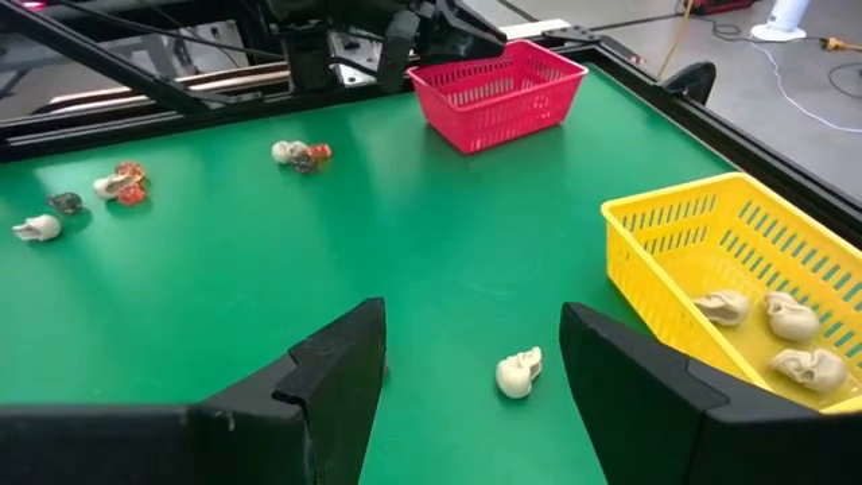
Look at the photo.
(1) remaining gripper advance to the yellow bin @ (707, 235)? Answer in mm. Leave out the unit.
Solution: 207
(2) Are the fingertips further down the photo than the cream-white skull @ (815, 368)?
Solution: no
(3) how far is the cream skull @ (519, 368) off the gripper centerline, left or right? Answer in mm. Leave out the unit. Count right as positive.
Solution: 36
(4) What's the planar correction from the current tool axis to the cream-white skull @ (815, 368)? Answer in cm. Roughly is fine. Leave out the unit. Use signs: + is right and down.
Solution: [19, 9]
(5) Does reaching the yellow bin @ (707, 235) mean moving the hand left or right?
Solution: right
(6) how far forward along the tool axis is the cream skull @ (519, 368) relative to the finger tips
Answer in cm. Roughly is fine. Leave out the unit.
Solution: 11
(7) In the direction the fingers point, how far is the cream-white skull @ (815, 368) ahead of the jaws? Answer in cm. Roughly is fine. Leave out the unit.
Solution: 10
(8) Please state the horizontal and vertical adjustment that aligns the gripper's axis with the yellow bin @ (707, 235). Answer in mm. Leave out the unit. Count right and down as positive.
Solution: [188, 50]
